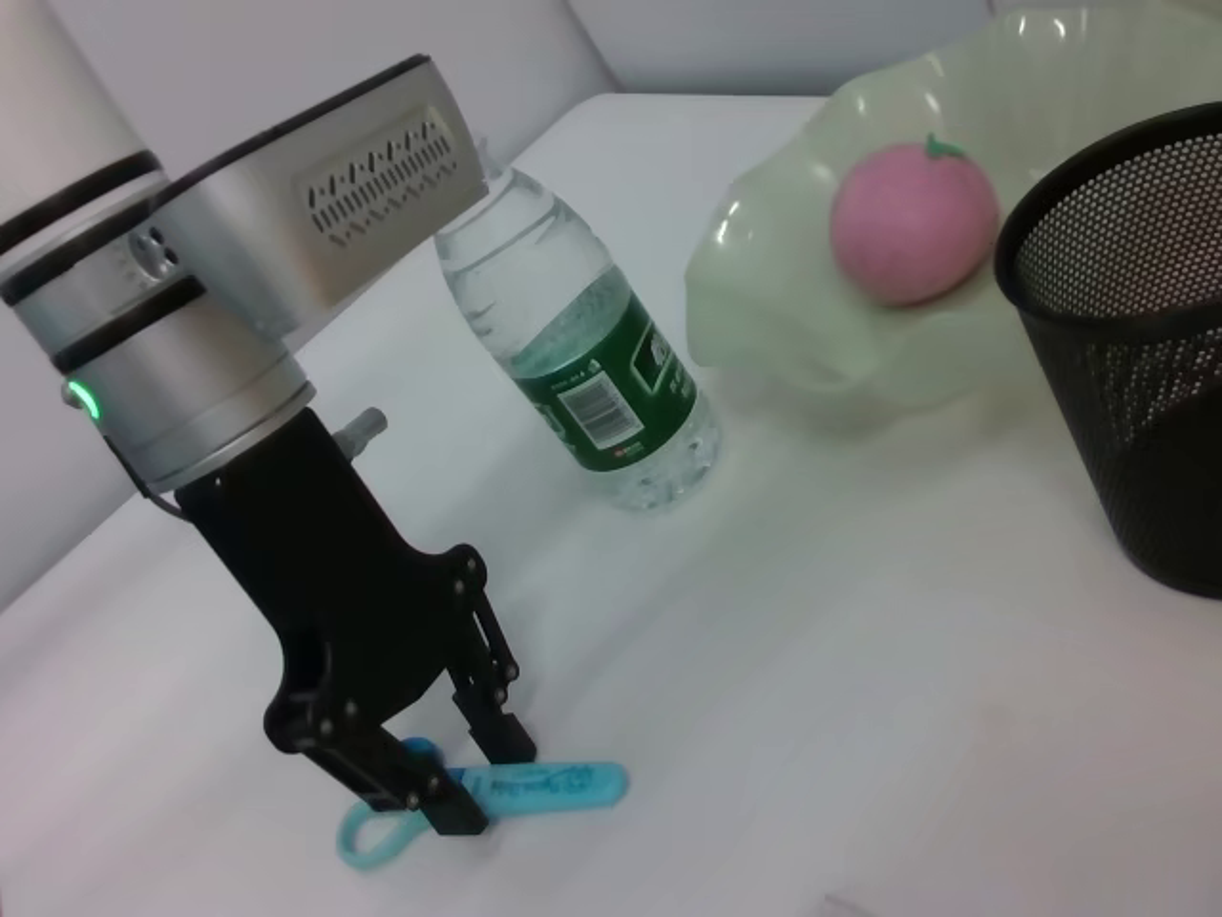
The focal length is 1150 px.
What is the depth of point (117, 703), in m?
0.607
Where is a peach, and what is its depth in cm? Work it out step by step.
Pixel: (913, 222)
Opposite edges: (854, 164), (968, 278)
Size in pixels = √((968 − 854)² + (278 − 164)²) = 161 px
Actual size ≈ 6.4 cm
Distance from the camera = focal length × actual size ÷ size in pixels = 1150 × 6.4 ÷ 161 = 45.7 cm
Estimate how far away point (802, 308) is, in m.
0.497
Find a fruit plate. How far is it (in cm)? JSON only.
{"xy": [783, 327], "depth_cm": 48.4}
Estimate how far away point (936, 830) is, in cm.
31.2
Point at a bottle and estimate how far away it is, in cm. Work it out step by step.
Pixel: (581, 365)
Opposite edges: (512, 381), (630, 287)
Size in pixels = √((630 − 512)² + (381 − 287)²) = 151 px
Actual size ≈ 5.8 cm
Distance from the camera = focal length × actual size ÷ size in pixels = 1150 × 5.8 ÷ 151 = 44.2 cm
